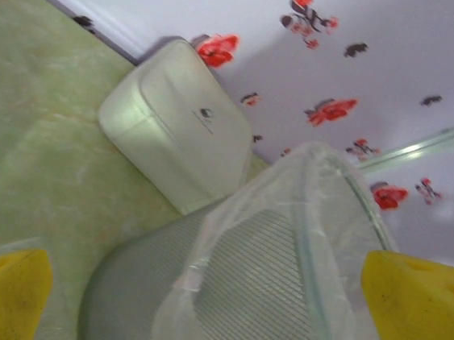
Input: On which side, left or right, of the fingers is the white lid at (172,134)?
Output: left
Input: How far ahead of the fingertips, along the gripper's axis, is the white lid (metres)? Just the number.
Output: 0.332
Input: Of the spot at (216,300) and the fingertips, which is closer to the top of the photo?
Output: the fingertips
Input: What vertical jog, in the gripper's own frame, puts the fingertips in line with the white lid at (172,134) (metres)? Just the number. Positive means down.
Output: 0.133
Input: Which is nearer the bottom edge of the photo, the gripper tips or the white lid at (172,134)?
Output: the gripper tips
